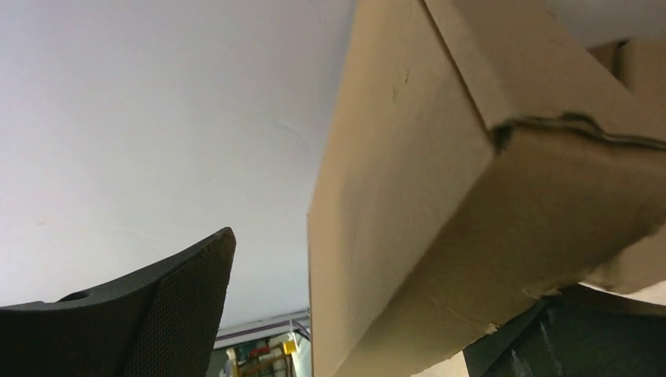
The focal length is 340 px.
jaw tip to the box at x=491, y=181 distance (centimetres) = 9.9
